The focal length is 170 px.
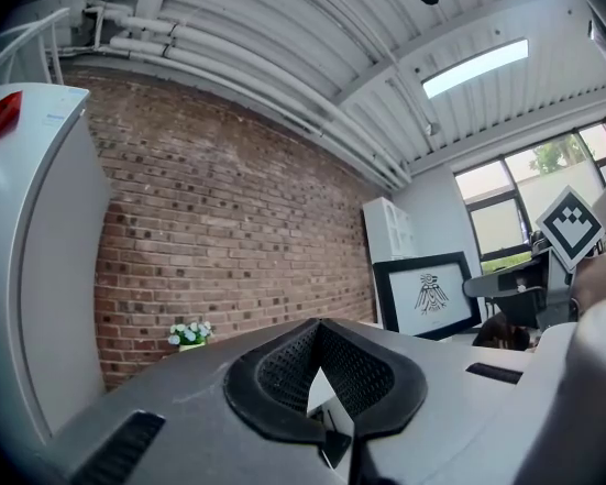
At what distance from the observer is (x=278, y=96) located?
1060 millimetres

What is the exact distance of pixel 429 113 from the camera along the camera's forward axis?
138.9cm

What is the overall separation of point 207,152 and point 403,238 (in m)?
2.08

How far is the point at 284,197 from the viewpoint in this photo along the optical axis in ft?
4.03

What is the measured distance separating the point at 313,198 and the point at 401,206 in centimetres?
189.2

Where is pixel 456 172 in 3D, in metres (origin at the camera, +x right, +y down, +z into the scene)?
(2.534, -1.170, 1.984)

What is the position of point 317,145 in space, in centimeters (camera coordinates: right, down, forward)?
(14.4, -105.4, 164.8)

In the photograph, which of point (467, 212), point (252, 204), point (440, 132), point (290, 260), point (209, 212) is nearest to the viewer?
point (209, 212)

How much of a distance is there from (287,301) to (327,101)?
1608 mm

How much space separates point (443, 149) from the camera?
1895 mm

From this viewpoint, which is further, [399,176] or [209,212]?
[399,176]

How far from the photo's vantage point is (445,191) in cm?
195.6

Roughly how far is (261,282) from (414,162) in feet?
9.72

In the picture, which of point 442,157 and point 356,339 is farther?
point 442,157

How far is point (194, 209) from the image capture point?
0.83 meters

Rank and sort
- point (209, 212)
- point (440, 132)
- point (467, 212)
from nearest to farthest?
point (209, 212), point (440, 132), point (467, 212)

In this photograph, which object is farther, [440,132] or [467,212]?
[467,212]

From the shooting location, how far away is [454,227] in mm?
1842

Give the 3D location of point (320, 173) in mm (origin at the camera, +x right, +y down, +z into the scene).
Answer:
(169, -690, 1569)

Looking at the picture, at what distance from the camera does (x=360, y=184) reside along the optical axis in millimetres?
2035

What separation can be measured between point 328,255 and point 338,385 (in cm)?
132.2

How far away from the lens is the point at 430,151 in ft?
6.73

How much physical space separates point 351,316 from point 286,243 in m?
0.90
